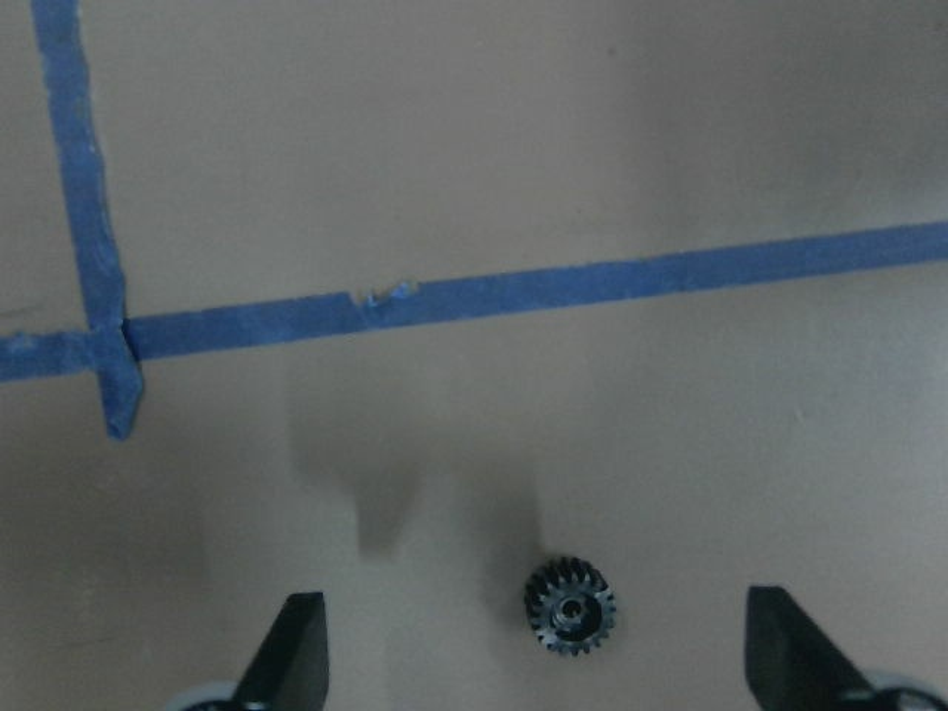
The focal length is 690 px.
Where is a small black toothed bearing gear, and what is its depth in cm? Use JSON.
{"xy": [571, 603], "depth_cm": 17.4}
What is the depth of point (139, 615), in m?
0.169
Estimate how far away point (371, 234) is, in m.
0.162
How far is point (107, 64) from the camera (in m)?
0.152
